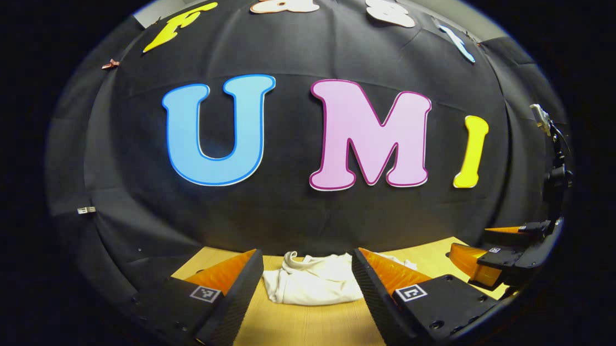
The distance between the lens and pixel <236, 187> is 38.8 centimetres.
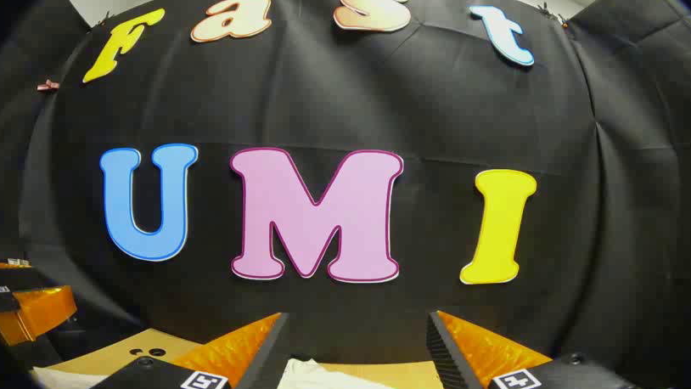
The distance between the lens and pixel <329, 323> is 57.9 centimetres.
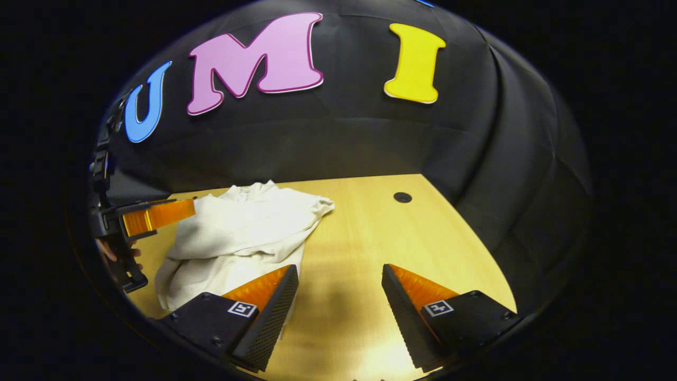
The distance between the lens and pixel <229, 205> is 42.2 centimetres.
